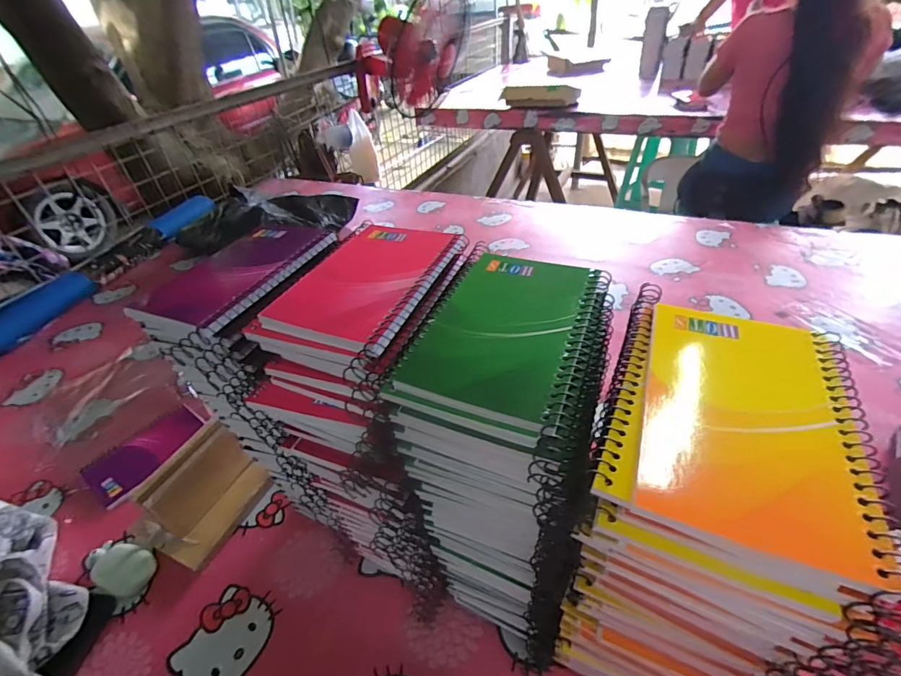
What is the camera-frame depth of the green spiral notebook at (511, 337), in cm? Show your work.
Opposite edges: (530, 261), (470, 429)
Physical size across the line of sight ≈ 9.9 cm
Apparent size = sqrt((530 - 470)^2 + (429 - 261)^2) = 178 px
Focal length ≈ 430 px
Distance = focal length * physical size / apparent size = 430 * 9.9 / 178 = 23.9 cm
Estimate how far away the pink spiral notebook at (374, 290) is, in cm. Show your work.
Opposite edges: (259, 320), (464, 240)
Physical size across the line of sight ≈ 14.7 cm
Apparent size = sqrt((464 - 259)^2 + (320 - 240)^2) = 220 px
Distance = focal length * physical size / apparent size = 430 * 14.7 / 220 = 28.7 cm
